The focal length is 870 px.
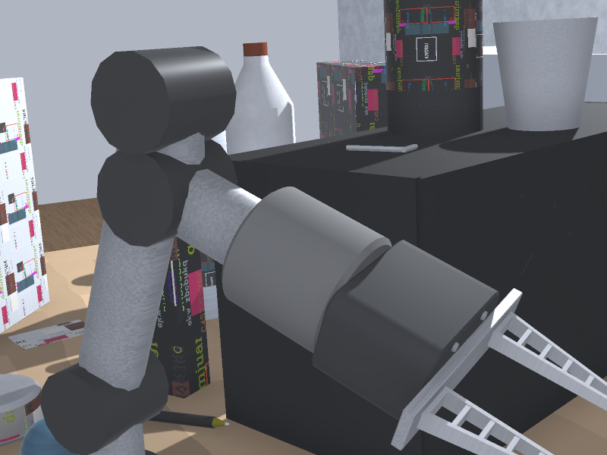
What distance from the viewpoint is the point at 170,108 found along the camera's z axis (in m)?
0.466

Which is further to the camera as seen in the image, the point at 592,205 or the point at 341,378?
the point at 592,205

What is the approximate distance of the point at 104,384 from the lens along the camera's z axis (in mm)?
553

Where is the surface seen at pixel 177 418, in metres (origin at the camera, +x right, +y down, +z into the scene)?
(-0.107, 0.162, 0.740)

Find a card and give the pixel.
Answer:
(48, 334)

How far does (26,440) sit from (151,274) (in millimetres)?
193

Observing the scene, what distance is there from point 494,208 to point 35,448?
1.213 ft

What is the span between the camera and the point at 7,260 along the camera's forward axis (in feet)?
3.348

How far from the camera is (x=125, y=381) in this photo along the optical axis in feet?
1.835

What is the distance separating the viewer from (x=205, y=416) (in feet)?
2.408

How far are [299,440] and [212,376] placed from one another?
18.0 cm

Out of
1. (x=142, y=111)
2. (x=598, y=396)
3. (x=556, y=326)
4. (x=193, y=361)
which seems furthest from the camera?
(x=193, y=361)

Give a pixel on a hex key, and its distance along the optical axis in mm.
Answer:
(382, 149), 689 mm

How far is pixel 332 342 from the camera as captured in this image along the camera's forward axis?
435 millimetres

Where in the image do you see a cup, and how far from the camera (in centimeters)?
(545, 71), 74.6 centimeters

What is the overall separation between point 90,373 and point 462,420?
0.840 ft

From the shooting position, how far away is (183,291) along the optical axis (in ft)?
2.570

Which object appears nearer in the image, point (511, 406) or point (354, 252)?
point (354, 252)

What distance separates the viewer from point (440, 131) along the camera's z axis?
0.767 m

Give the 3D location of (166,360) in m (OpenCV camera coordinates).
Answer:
(-0.125, 0.122, 0.798)
